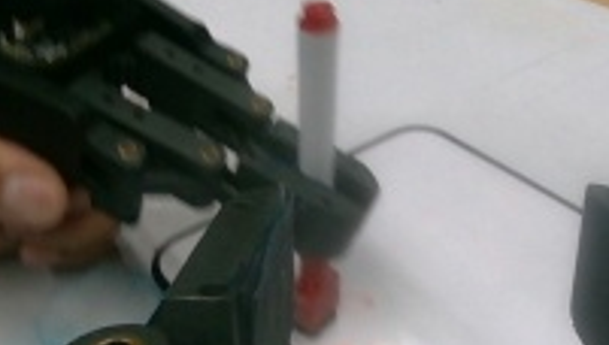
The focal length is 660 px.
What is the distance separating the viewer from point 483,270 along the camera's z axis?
0.253m

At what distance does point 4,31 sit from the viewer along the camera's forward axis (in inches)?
7.81

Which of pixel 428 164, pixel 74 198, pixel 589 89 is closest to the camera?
pixel 74 198

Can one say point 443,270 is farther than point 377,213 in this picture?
No

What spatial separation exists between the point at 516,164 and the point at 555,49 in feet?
0.437

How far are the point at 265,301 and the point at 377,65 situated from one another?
13.53 inches

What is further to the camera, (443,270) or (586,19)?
(586,19)

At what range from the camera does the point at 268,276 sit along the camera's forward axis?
8.3cm

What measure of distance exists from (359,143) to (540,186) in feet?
0.309

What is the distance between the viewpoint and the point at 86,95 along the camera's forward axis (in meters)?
0.197

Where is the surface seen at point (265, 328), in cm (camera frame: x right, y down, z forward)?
(-0.5, 1.9, 8.1)

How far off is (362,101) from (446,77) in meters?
0.057

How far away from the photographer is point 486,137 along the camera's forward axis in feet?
1.100

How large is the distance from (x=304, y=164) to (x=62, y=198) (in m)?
0.071

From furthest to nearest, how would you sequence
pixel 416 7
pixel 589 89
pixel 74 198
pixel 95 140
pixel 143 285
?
pixel 416 7 > pixel 589 89 > pixel 143 285 > pixel 74 198 > pixel 95 140

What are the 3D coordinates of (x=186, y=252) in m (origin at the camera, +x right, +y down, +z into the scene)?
(-0.048, 0.034, 0.278)

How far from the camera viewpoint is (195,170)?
0.635ft

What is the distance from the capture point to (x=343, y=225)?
0.193 m

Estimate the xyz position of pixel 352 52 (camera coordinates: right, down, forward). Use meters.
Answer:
(0.032, -0.076, 0.425)

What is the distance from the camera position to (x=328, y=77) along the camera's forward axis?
0.180 meters

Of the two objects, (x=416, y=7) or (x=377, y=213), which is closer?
(x=377, y=213)

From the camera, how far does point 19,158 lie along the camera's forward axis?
0.197m

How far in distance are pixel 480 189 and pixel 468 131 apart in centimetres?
5.4
